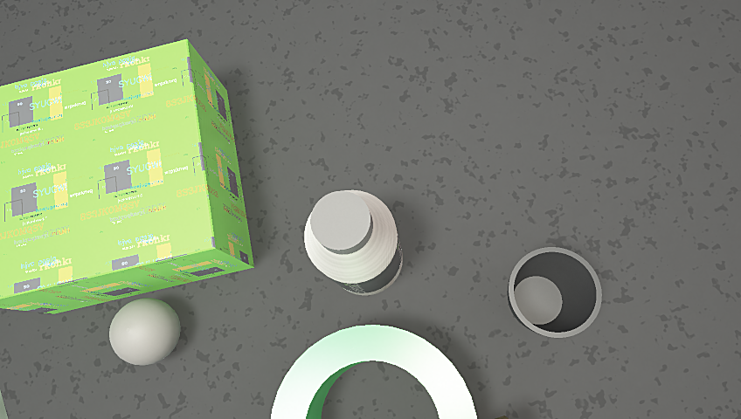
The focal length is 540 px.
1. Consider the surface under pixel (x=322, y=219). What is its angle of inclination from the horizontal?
~0 degrees
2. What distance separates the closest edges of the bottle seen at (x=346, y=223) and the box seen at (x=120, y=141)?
~5.3 cm
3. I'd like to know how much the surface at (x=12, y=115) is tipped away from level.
~0 degrees
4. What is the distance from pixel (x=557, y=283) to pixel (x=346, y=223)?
~15.7 cm
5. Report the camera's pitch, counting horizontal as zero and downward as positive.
~74 degrees
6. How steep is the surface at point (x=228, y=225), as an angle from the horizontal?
~90 degrees
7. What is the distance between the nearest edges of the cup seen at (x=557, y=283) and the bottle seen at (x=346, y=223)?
~6.5 cm
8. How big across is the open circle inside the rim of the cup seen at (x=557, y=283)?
~4.4 cm
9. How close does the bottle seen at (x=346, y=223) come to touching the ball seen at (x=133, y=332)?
~10.3 cm
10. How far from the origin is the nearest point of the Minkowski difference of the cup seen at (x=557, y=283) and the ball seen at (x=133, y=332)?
~21.0 cm
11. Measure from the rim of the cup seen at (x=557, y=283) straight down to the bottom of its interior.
~5.0 cm
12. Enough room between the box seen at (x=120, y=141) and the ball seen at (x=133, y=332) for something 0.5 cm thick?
yes
